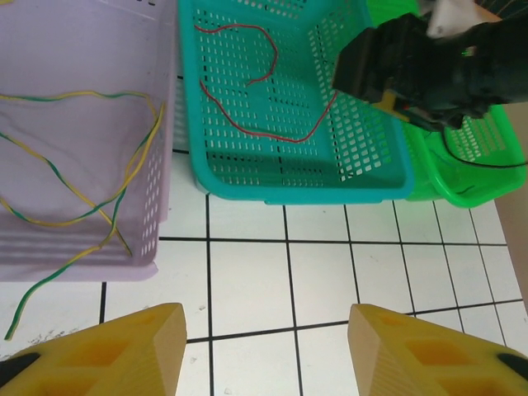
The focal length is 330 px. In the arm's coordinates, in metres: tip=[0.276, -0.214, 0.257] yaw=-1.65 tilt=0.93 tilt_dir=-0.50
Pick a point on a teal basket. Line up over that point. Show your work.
Teal basket: at (355, 161)
Spot straight below the gripper: (134, 320)
Error right in the picture ≈ 0.240 m
Error up in the picture ≈ 0.197 m
Picture right, in the arm's axes = (cos(yaw), sin(yaw)) = (cos(-1.65), sin(-1.65)) = (-0.079, -0.997)
Picture up, in the arm's axes = (-sin(yaw), cos(yaw)) = (0.997, -0.079)
Move = error right × picture right + error up × picture up = 0.240 × (-0.079, -0.997) + 0.197 × (0.997, -0.079) = (0.177, -0.255) m
Target = tip + move = (0.276, -0.214) + (0.177, -0.255) = (0.453, -0.469) m
Distance to move = √(0.177² + (-0.255)²) = 0.310 m
Lined up already (within 0.02 m)? 0.310 ≥ 0.02, so no
